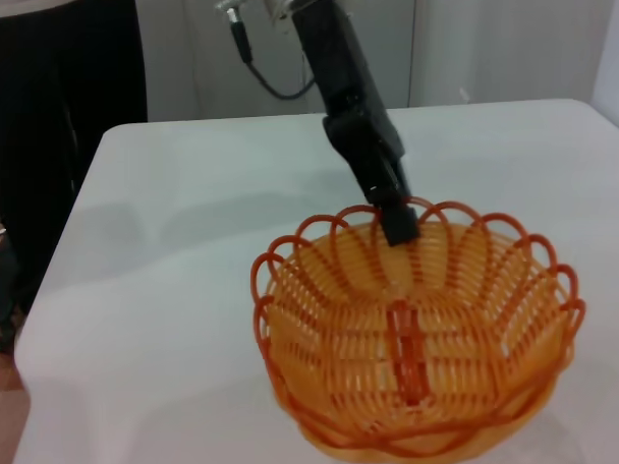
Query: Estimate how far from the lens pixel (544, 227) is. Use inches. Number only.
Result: 21.9
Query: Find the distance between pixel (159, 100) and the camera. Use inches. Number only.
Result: 56.0
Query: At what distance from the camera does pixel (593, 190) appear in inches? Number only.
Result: 24.0
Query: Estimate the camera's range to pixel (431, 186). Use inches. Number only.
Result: 24.3
